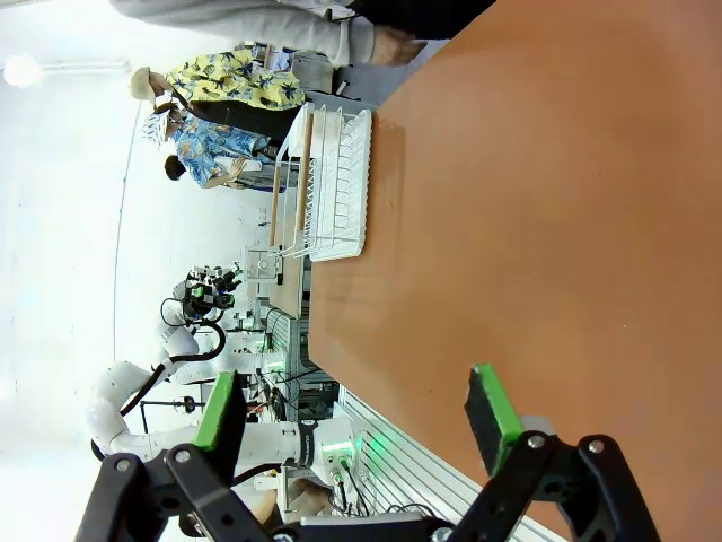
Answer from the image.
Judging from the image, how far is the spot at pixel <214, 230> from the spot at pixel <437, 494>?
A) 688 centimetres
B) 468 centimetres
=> B
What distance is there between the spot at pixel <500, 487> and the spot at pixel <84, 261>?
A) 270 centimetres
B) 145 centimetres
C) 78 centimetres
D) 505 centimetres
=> D
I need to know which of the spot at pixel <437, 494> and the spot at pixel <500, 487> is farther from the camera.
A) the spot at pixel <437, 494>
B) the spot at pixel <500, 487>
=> A
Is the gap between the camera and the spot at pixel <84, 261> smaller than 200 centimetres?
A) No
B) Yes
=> A
